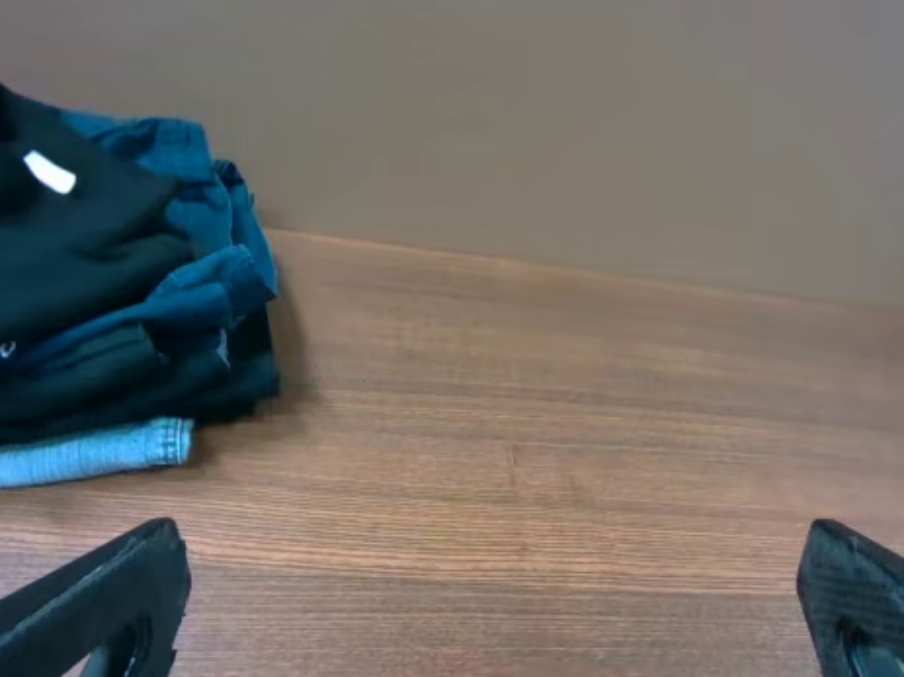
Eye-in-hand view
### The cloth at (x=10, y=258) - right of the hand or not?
No

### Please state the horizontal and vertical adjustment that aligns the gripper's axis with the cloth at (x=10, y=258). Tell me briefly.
Go 227 mm left and 27 mm down.

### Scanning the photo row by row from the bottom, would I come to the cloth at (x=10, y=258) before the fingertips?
No.

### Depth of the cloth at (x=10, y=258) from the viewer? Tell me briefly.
It's roughly 292 mm from the lens.

